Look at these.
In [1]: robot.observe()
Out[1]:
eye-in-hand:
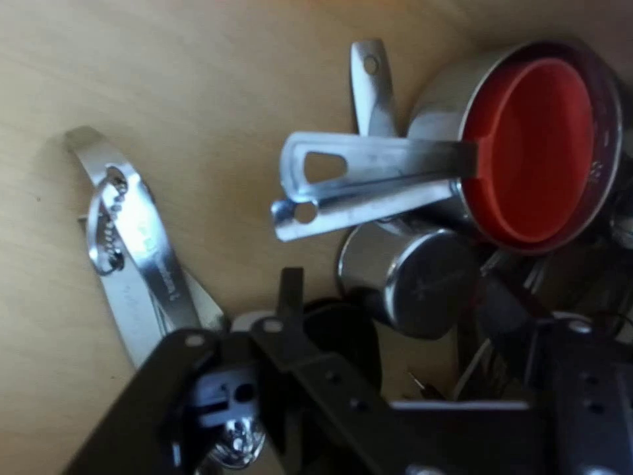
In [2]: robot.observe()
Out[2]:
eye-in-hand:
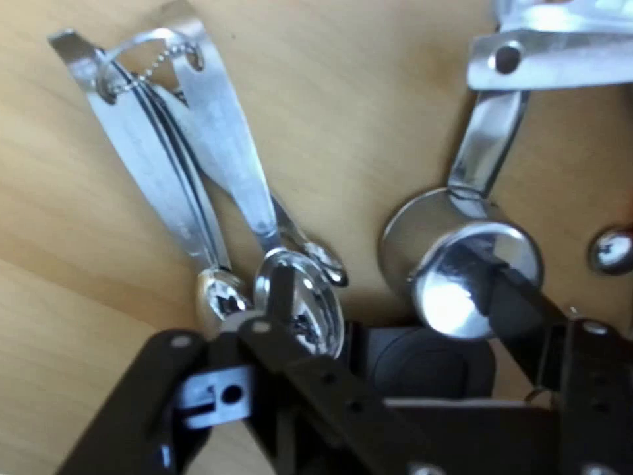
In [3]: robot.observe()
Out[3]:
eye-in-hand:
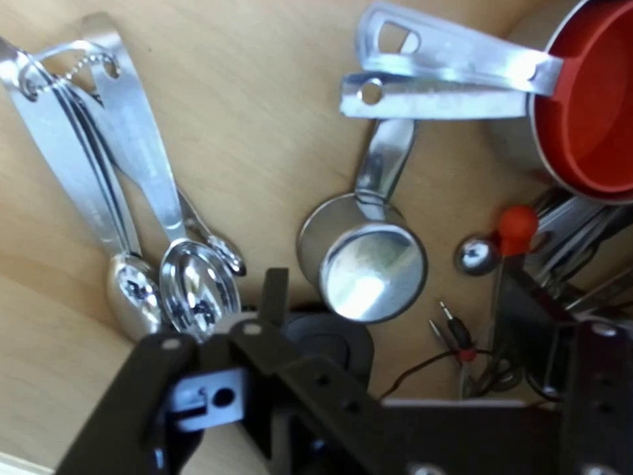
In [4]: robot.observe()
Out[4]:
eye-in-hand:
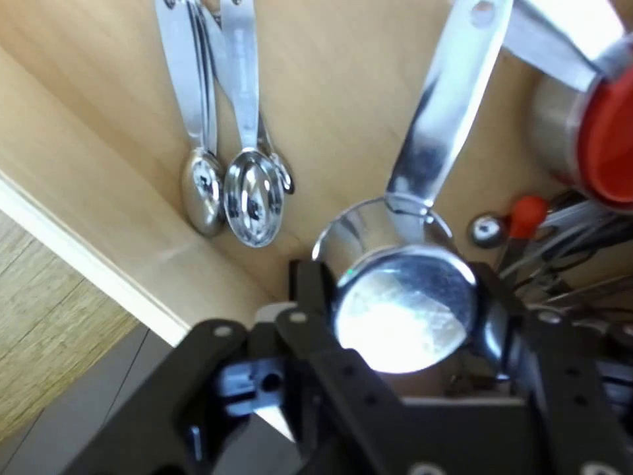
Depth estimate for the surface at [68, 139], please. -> 22.3 cm.
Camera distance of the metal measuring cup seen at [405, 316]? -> 15.3 cm.
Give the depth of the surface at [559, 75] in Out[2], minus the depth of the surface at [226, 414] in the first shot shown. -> 2.3 cm.
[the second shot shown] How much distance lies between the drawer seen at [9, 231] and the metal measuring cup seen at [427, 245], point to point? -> 15.1 cm.
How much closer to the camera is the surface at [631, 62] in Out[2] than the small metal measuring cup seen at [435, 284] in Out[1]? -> 5.3 cm.
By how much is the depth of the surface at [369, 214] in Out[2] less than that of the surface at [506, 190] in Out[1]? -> 2.9 cm.
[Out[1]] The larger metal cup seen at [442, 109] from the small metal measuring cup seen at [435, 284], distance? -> 6.6 cm.
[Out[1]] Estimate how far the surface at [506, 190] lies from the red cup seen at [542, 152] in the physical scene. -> 2.3 cm.
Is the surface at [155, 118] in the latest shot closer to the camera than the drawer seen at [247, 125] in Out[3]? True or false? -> False.
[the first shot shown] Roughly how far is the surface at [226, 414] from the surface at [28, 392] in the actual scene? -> 9.2 cm.
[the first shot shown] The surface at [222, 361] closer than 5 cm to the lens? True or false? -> False.
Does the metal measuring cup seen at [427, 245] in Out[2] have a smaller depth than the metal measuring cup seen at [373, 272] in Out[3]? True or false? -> True.
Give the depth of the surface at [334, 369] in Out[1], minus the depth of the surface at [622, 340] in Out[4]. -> -2.0 cm.
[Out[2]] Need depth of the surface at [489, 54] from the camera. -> 13.8 cm.
